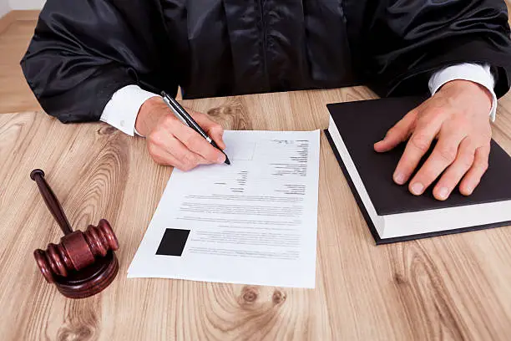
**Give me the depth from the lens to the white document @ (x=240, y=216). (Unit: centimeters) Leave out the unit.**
90.1

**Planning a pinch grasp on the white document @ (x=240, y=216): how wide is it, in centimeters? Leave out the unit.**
17.5

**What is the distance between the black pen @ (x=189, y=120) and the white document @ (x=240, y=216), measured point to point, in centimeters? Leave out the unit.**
17.8

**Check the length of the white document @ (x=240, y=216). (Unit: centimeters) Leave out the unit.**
27.5

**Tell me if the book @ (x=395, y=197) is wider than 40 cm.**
no

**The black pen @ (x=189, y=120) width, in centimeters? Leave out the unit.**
1.3

